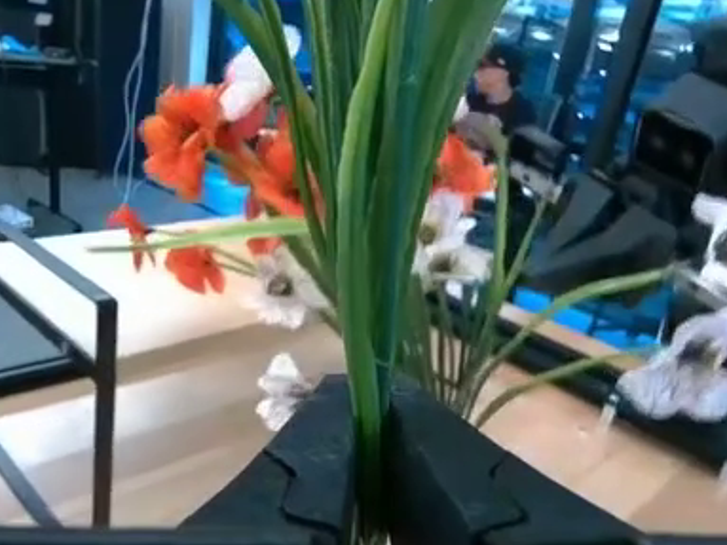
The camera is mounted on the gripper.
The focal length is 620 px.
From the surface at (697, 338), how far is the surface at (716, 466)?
0.297 m or so.
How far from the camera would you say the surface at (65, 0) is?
Roughly 2.719 m from the viewpoint.
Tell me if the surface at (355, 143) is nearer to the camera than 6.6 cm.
No
